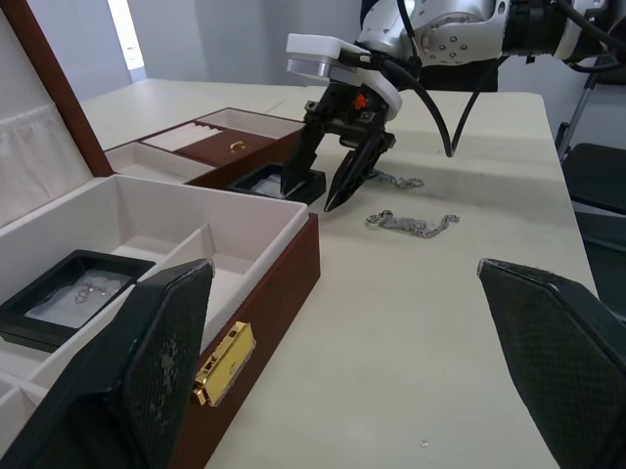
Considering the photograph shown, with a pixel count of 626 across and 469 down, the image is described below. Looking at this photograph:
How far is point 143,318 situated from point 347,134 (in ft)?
0.914

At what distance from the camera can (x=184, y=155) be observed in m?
0.397

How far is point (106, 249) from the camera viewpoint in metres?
0.287

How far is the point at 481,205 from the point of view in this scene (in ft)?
1.088

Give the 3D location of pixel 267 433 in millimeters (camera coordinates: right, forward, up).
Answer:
(-21, 175, -91)

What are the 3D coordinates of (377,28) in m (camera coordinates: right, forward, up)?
(0.054, 0.324, 0.173)

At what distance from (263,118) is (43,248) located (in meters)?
0.314

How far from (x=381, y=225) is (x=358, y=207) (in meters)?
0.035

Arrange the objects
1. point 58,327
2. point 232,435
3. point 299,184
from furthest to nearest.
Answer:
point 299,184 > point 58,327 > point 232,435

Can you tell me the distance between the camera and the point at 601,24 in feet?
0.890

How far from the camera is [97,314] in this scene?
0.718 feet

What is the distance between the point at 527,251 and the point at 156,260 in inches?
10.55

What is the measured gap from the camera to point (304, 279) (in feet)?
0.785

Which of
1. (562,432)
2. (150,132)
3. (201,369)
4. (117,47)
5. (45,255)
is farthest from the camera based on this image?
(117,47)

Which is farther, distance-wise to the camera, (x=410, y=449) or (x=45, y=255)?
(x=45, y=255)

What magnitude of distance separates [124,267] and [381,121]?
0.221m

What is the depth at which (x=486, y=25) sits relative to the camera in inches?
11.54

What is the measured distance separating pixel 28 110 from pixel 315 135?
0.685 ft

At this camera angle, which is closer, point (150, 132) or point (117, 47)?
point (150, 132)

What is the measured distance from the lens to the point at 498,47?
0.302 m

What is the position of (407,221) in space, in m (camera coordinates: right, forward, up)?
(0.074, 0.305, 0.010)

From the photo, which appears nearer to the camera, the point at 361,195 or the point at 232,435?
the point at 232,435

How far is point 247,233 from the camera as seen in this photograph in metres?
0.256
